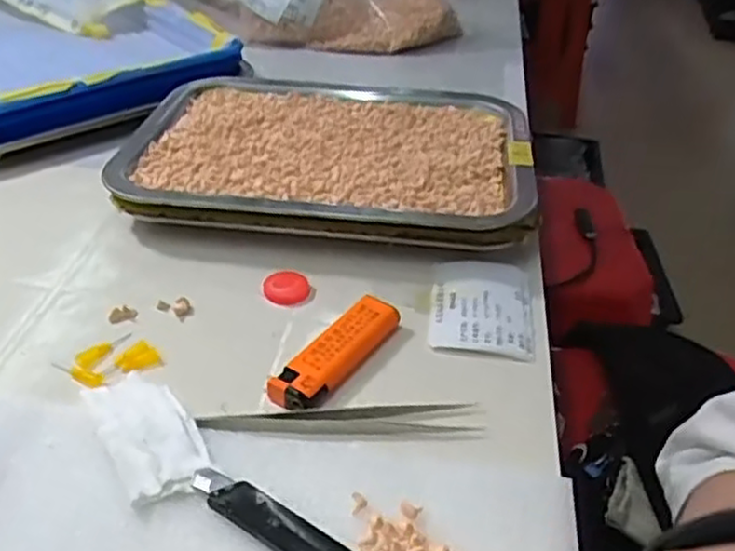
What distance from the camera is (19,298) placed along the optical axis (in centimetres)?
38.4

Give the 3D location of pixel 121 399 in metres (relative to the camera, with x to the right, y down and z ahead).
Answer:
(-0.111, 0.056, 0.323)

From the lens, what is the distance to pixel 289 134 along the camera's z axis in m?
0.490

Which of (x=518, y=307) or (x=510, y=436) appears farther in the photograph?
(x=518, y=307)

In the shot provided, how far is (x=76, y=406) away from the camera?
0.318 m

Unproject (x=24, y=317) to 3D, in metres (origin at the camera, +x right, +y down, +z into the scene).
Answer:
(-0.178, 0.022, 0.370)

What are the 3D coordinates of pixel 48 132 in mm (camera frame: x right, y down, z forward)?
(-223, -100, 499)

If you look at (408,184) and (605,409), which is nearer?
(408,184)

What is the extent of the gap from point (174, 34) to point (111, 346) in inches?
15.17

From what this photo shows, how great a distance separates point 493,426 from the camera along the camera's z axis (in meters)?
0.321

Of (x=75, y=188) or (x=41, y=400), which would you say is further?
(x=75, y=188)

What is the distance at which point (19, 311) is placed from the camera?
0.374m

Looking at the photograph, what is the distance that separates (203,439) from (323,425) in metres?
0.052

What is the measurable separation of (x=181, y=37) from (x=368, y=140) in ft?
0.852

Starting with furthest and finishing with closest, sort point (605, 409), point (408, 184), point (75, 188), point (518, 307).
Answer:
point (605, 409) → point (75, 188) → point (408, 184) → point (518, 307)

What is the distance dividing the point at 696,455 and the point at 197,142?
0.348m

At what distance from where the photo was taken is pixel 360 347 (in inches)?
13.80

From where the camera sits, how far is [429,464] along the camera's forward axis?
30.5cm

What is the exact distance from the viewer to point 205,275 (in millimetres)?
409

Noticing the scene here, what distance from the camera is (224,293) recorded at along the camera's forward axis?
39.5cm

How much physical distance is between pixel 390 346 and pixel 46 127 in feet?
0.998

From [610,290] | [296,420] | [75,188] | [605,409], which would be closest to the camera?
[296,420]

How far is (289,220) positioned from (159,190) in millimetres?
84
